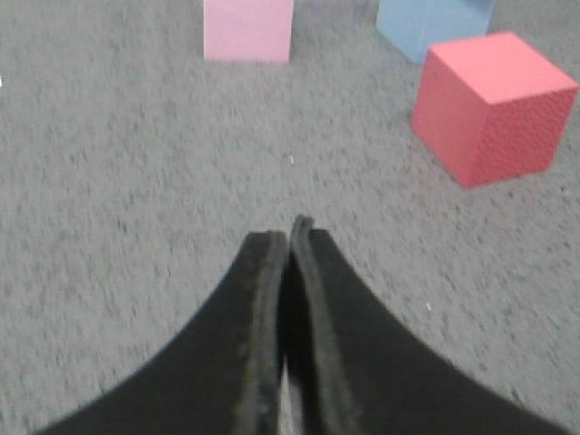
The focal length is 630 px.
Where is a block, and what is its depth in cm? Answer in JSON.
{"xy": [493, 109], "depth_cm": 33.3}
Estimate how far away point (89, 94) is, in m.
0.416
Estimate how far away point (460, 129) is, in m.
0.356
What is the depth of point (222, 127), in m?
0.397
